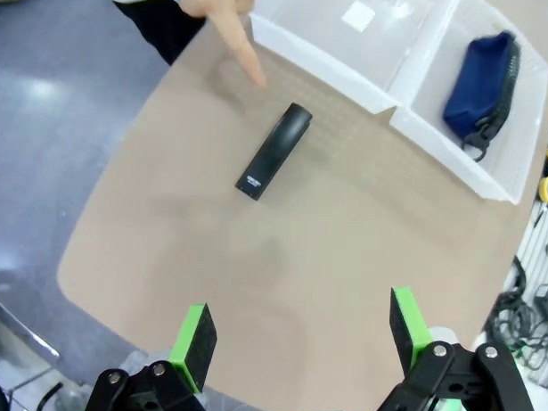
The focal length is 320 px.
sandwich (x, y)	Sandwich not visible.
